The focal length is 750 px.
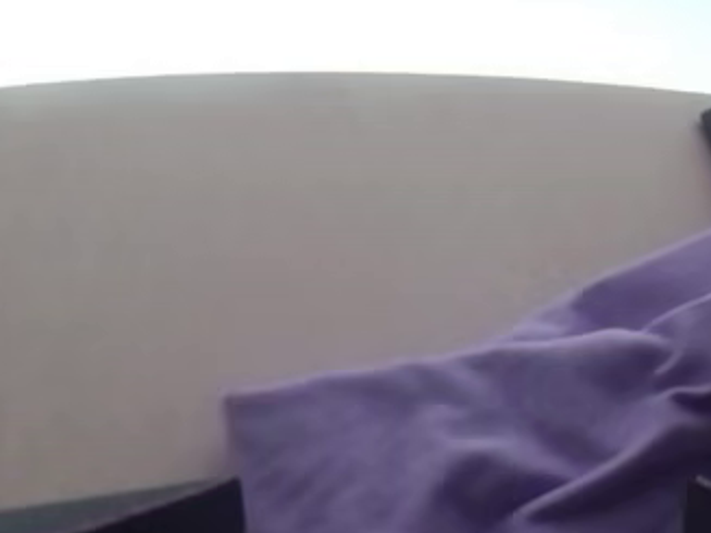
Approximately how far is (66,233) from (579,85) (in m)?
0.35

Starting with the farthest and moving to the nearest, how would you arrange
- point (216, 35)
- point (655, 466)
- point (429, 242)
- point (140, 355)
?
point (216, 35), point (429, 242), point (140, 355), point (655, 466)

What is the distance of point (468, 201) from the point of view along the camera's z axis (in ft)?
1.34

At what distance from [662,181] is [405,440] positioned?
0.957ft

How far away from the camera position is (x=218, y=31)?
1.737ft

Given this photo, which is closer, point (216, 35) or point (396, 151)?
point (396, 151)

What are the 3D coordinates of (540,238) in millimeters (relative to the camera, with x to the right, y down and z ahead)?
(103, -16, 409)

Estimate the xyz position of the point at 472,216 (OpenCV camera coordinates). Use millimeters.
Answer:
(63, -27, 403)

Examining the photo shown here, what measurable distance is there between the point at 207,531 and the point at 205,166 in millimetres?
293

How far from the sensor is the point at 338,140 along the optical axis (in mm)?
405

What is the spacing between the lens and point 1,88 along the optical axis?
0.36 meters

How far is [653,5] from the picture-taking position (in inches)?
24.62

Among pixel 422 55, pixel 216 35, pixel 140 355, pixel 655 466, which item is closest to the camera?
pixel 655 466

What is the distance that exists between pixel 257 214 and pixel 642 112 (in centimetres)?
30.1

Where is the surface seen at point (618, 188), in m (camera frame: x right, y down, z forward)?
(0.165, -0.051, 0.452)

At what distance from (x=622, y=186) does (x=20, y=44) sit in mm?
421

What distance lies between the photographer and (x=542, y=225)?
41.4 cm

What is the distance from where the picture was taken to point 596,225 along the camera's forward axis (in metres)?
0.43

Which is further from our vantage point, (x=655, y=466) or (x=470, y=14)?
(x=470, y=14)

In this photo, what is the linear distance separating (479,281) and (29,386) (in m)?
0.22

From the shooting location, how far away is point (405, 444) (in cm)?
28.1

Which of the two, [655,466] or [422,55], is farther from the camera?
[422,55]

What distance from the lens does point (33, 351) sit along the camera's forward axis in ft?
0.98
